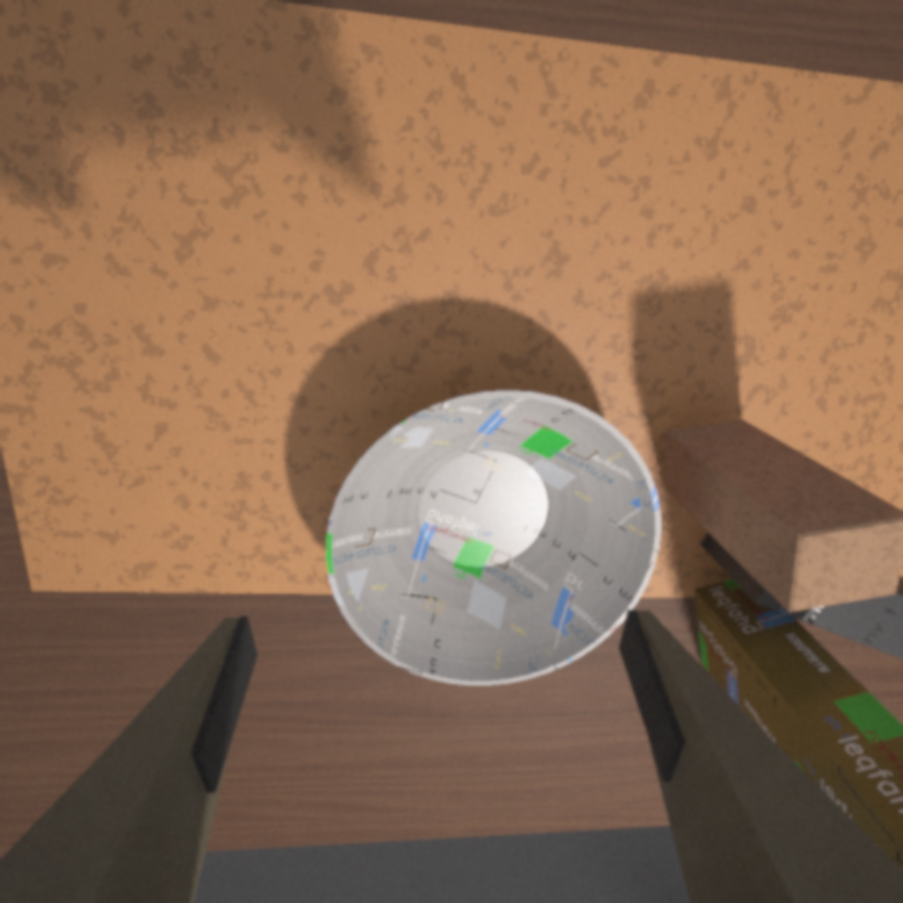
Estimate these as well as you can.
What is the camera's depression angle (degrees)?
67
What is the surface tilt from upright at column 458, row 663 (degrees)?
38
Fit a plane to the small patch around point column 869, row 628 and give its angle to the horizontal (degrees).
0
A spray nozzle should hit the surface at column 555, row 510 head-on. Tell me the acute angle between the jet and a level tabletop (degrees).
49
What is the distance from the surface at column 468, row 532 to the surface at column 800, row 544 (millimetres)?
123
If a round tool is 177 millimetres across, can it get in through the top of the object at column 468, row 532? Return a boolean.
False
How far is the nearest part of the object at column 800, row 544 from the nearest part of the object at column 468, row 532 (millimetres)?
18
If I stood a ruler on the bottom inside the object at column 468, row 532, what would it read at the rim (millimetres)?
33
